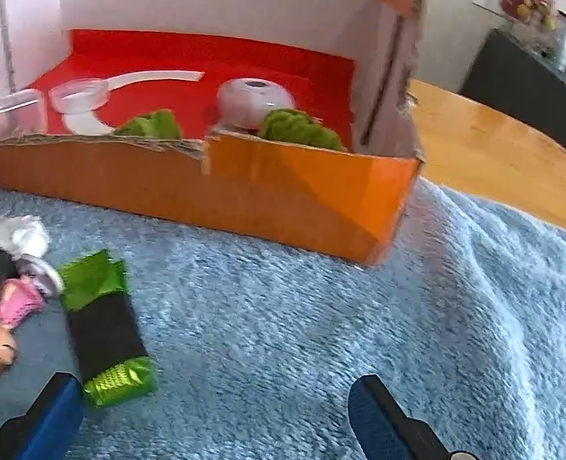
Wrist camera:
<question>The spot at <295, 92> vs the orange box at <281, 186>: is the first one nearer the camera?
a) No
b) Yes</question>
<answer>a)</answer>
<question>Of the blue towel at <281, 314> and the spot at <488, 229>, which is a longer way from the camera?
a) the blue towel at <281, 314>
b) the spot at <488, 229></question>
<answer>b)</answer>
<question>Compute the depth of the spot at <306, 167> in camera coordinates.
a) 13 cm
b) 7 cm
c) 4 cm</question>
<answer>a)</answer>
<question>How much more remote from the camera is the spot at <230, 227> than the spot at <467, 410>?
a) 2 cm
b) 8 cm
c) 4 cm</question>
<answer>c)</answer>
<question>What distance separates the blue towel at <281, 314> from the spot at <89, 176>?
a) 10 cm
b) 37 cm
c) 19 cm
d) 73 cm</question>
<answer>a)</answer>
<question>From the camera, how far is the spot at <89, 176>?
a) 5 cm
b) 3 cm
c) 15 cm
d) 9 cm</question>
<answer>c)</answer>
